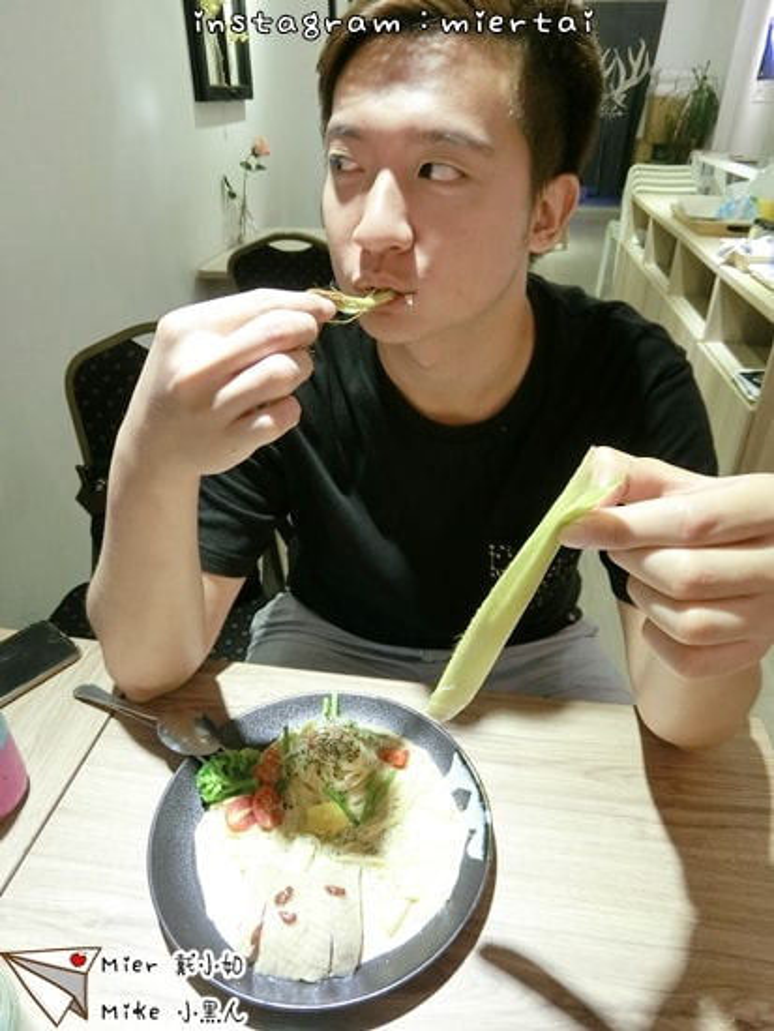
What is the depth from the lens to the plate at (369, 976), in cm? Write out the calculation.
Opposite edges: (146, 854), (495, 854)
Real size across the line of sight ≈ 27.0 cm
Size in pixels = 495 - 146 = 349 px
Focal length ≈ 630 px
Distance from the camera = focal length * real size / size in pixels = 630 * 27.0 / 349 = 48.7 cm
